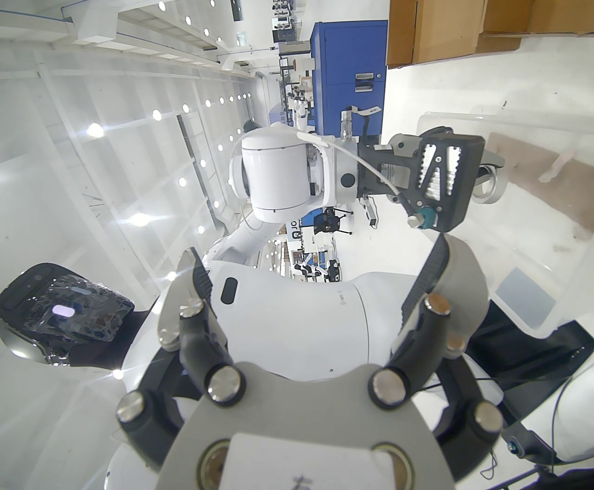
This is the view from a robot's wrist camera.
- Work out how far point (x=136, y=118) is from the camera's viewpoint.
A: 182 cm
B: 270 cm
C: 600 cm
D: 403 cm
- D
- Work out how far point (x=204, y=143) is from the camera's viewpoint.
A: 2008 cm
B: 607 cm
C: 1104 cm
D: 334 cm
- B
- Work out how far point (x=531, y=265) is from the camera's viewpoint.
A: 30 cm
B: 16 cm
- A
